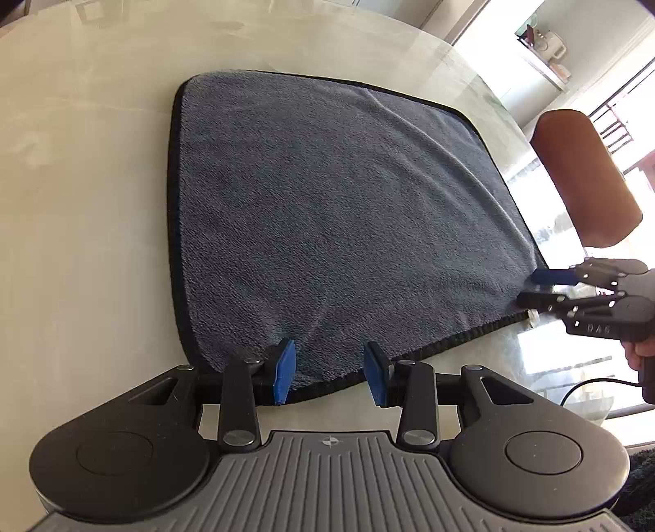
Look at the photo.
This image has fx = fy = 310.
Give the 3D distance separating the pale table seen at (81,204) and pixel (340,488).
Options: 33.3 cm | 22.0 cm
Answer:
22.0 cm
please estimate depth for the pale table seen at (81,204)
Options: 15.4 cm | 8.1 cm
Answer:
15.4 cm
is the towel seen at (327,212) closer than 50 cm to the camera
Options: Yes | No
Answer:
Yes
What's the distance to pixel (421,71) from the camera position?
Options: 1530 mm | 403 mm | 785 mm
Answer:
403 mm
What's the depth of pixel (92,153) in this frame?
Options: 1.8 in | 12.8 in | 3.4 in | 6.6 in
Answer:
6.6 in
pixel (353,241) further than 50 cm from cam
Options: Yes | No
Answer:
No
